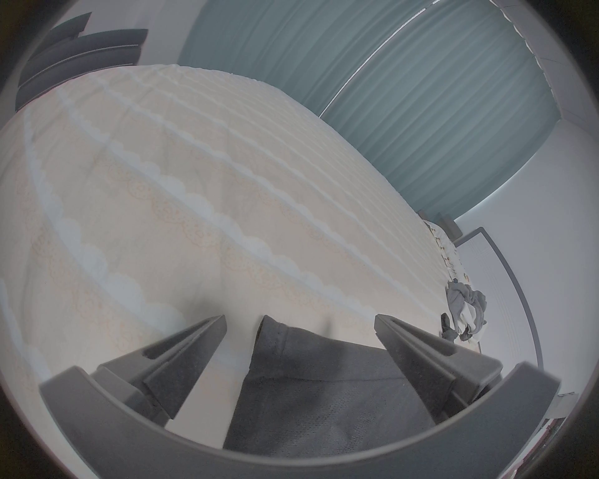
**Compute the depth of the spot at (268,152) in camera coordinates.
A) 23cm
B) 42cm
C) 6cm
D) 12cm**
A)

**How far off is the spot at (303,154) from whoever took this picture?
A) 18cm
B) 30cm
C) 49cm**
B)

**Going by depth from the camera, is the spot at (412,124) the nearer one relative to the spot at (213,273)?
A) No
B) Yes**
A)

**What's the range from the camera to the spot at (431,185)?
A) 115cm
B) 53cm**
A)

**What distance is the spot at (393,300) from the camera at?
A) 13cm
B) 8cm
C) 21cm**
C)

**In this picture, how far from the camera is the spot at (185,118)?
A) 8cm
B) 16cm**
B)

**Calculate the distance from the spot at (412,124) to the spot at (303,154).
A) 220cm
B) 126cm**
B)

